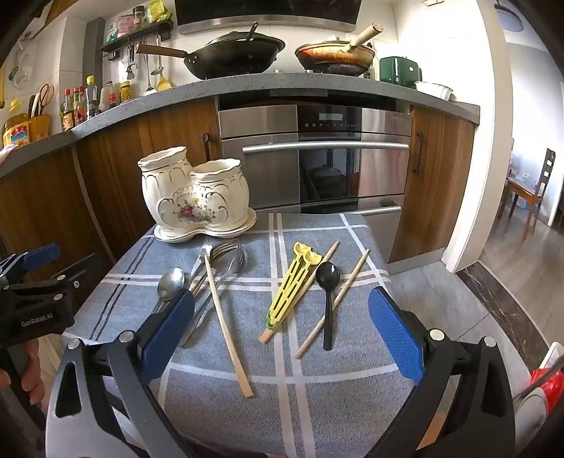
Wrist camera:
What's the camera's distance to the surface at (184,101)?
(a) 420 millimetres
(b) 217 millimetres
a
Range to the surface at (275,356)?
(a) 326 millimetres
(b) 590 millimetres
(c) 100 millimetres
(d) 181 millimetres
d
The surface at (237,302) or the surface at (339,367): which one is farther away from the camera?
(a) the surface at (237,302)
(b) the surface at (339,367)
a
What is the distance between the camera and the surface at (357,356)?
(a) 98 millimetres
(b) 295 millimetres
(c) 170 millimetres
c
